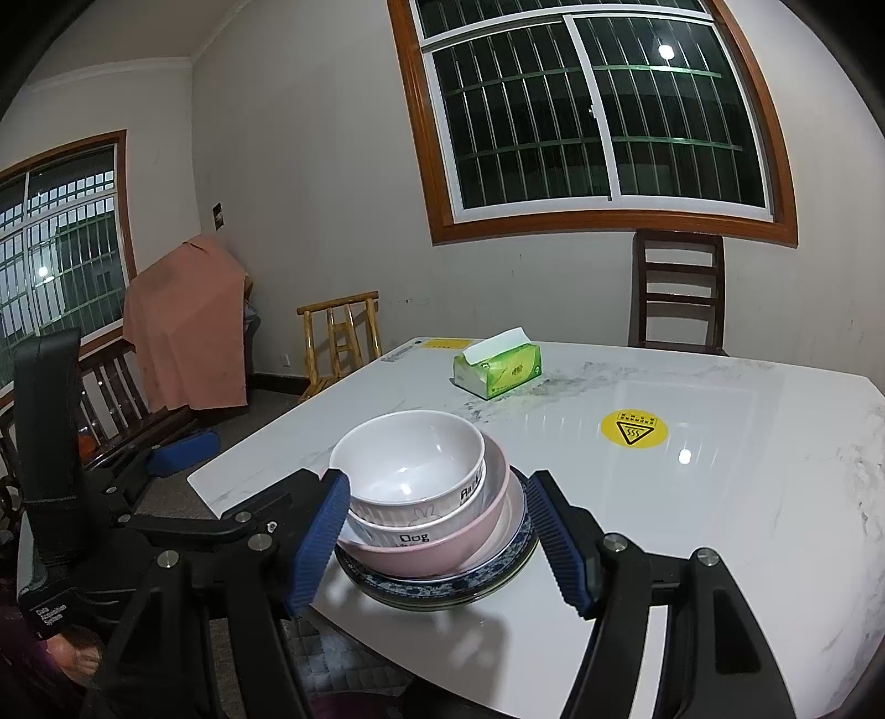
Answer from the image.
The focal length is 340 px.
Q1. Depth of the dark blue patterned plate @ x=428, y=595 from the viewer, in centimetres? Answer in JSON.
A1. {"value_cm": 22}

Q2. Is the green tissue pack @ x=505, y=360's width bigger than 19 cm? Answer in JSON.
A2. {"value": false}

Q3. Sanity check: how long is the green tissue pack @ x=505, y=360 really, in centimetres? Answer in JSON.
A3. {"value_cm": 16}

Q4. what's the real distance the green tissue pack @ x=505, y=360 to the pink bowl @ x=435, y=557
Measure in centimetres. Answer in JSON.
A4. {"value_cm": 40}

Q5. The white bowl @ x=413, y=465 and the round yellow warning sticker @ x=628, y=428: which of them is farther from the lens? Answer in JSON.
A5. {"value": "round yellow warning sticker"}

